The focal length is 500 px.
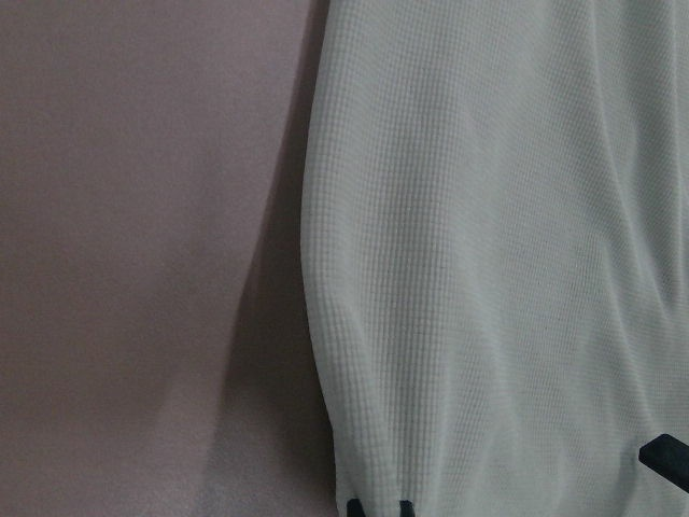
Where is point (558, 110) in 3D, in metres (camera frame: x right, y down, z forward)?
(0.101, -0.071, 0.236)

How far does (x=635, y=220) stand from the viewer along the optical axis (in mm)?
273

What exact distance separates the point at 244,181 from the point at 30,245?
61 millimetres

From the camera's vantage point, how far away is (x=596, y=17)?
0.814 ft

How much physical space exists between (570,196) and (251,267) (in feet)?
0.544

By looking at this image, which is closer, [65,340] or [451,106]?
[65,340]

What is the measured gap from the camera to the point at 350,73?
0.172 meters

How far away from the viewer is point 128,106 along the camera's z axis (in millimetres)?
140

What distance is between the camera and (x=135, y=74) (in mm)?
140

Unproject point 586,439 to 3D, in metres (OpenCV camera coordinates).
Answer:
(0.123, 0.091, 0.256)

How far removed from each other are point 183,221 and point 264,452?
3.12 inches

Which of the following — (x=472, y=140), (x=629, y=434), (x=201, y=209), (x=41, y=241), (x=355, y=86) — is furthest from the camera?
(x=629, y=434)

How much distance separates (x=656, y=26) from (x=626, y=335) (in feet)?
0.563

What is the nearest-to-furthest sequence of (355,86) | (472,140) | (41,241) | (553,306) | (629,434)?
1. (41,241)
2. (355,86)
3. (472,140)
4. (553,306)
5. (629,434)

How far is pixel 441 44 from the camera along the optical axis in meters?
0.195

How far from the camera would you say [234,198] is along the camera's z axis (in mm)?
156

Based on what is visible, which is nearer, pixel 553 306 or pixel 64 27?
pixel 64 27

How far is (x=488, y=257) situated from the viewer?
0.213 metres

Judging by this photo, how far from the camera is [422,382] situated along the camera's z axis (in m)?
0.170

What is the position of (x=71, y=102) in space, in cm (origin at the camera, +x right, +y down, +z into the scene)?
(-7.2, -4.2, 13.2)

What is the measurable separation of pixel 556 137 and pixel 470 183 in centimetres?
6.8

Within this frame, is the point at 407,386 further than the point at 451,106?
No

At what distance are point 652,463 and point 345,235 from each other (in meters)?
0.230
